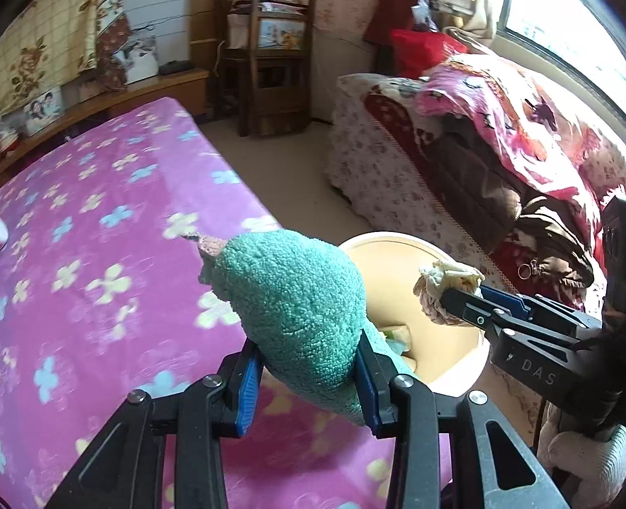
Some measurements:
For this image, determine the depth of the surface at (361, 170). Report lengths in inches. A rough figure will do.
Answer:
32
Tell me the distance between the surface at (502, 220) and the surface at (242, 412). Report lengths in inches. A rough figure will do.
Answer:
23
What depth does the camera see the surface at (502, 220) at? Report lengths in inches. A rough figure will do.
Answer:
17
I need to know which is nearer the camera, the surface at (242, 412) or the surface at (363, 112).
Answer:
surface at (242, 412)
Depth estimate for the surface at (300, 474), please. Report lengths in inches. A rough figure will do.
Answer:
5
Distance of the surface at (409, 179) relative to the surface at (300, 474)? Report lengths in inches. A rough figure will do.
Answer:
27
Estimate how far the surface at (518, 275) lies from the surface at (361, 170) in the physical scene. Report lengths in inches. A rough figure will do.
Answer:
23
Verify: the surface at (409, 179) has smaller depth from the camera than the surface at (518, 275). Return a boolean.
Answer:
false
